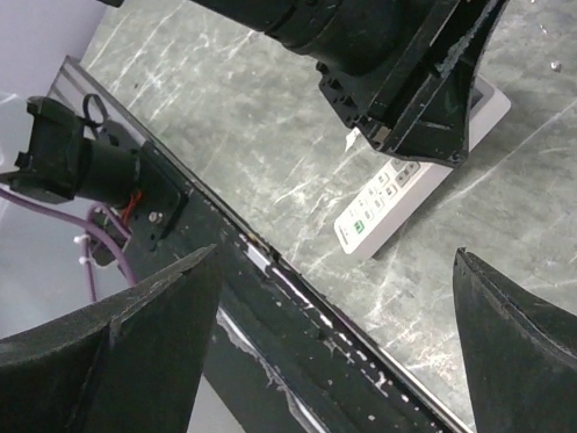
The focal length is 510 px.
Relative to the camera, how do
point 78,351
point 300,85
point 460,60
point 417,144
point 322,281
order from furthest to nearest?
point 300,85 > point 322,281 > point 417,144 > point 460,60 > point 78,351

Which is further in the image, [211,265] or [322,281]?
[322,281]

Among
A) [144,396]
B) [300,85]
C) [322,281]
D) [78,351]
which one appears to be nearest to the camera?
[78,351]

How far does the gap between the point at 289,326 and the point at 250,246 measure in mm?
84

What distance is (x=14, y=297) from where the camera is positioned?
0.721 m

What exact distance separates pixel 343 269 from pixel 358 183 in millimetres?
67

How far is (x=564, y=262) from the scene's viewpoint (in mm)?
279

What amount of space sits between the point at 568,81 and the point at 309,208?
0.215 metres

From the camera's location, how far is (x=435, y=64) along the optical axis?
23.9 centimetres

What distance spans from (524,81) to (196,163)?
329mm

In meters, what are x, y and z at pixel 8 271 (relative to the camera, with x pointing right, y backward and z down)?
(-0.382, -0.749, 0.074)

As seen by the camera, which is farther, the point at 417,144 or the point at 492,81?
the point at 492,81

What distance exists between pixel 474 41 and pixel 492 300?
17.6cm

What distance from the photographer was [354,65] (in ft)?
0.795

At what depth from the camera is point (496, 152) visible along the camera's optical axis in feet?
1.047

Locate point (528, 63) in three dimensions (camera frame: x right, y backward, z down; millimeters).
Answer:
(160, -314, -102)

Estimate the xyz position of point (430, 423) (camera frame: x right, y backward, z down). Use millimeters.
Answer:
(91, -317, 132)

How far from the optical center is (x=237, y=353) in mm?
434

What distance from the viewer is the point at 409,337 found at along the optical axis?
33.8cm

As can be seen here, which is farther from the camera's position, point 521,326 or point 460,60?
point 460,60

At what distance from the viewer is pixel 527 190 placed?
11.84 inches

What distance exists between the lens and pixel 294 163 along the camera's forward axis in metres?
0.437

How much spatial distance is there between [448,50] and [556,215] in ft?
0.419
